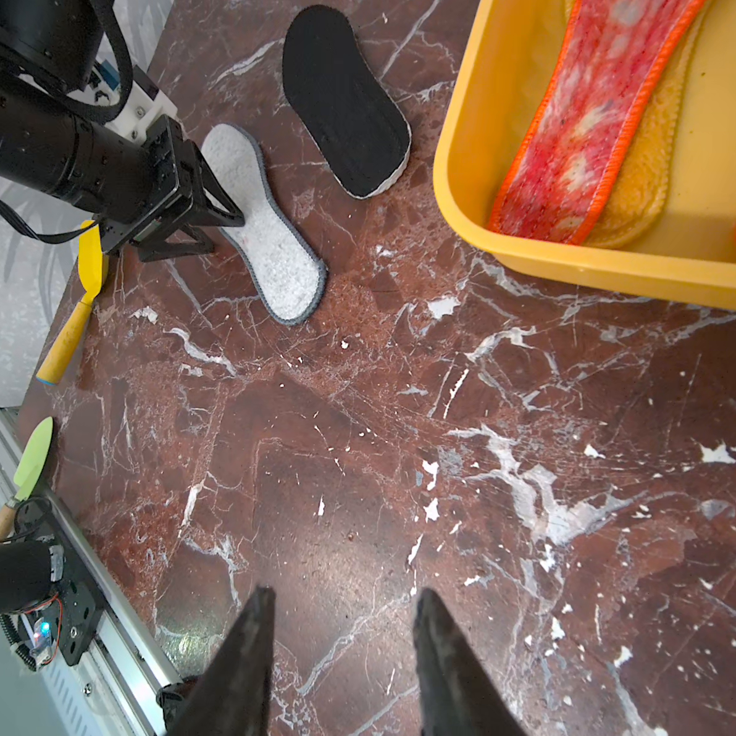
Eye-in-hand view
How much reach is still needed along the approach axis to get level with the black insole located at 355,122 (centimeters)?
Around 32.6 centimeters forward.
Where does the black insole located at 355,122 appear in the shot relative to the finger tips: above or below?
In the shot, the black insole located at 355,122 is above the finger tips.
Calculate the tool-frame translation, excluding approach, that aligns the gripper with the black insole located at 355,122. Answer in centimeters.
The sideways and vertical offset from the gripper's axis to the black insole located at 355,122 is 1.0 centimeters to the right and 10.3 centimeters up.
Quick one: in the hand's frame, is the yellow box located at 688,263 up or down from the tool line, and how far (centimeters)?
In the gripper's own frame, the vertical correction needed to align with the yellow box located at 688,263 is 5.1 centimeters up.
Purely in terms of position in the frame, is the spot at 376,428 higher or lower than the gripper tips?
In the frame, the spot at 376,428 appears higher than the gripper tips.
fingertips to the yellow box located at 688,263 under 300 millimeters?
Yes
